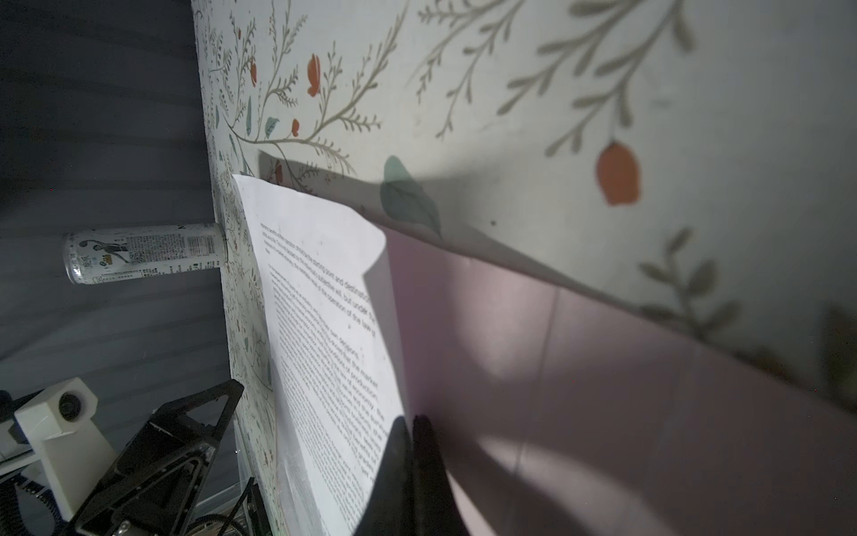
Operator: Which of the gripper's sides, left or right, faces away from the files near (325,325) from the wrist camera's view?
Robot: right
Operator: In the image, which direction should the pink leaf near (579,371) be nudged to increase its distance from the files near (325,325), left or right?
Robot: right
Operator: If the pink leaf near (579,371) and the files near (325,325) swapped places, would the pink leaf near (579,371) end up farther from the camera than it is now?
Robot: yes
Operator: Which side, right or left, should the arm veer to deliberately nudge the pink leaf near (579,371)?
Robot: right
